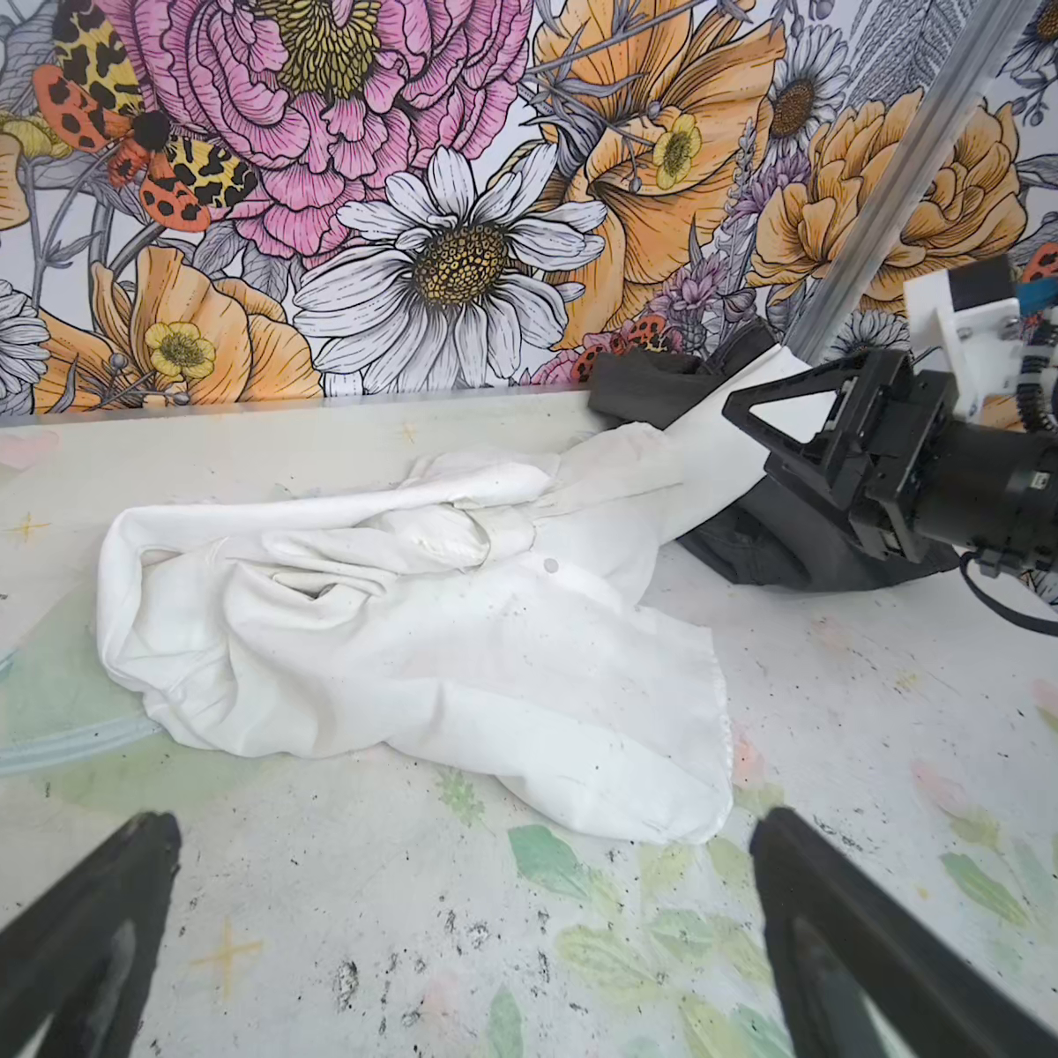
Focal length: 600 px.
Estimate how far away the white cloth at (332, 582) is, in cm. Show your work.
True span ≈ 41.3 cm
Edges: (101, 560), (663, 614)
Apparent span = √((663 - 101)² + (614 - 560)²) = 565 px
Depth = focal length · true span / apparent span = 600 · 41.3 / 565 = 43.9 cm
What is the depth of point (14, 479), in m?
0.477
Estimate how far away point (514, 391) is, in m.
0.730
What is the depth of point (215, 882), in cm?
31.3
